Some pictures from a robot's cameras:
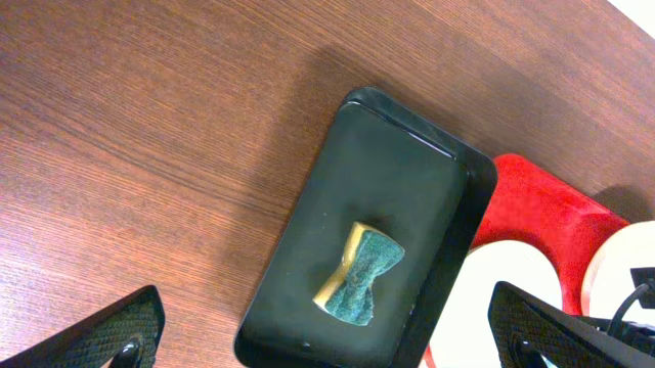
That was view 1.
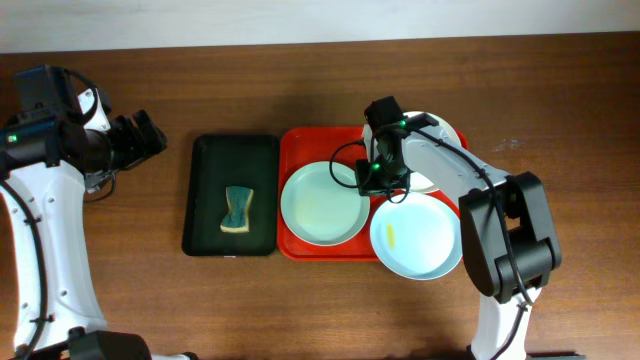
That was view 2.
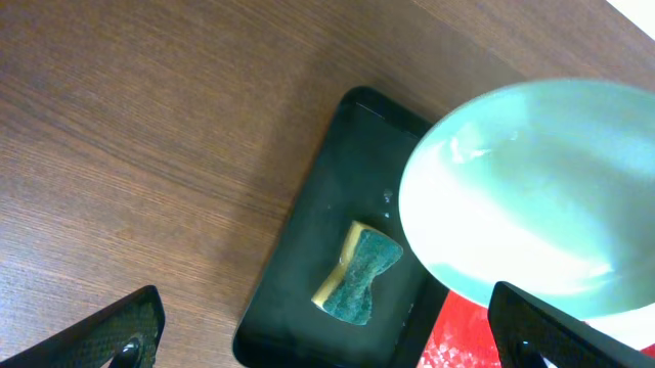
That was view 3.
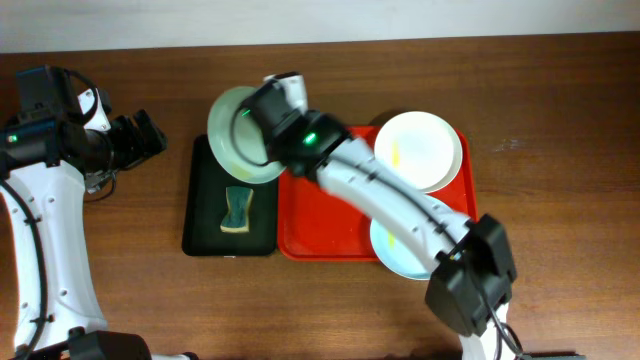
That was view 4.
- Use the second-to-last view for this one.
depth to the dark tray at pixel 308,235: 330 mm
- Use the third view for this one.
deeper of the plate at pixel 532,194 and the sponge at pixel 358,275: The sponge
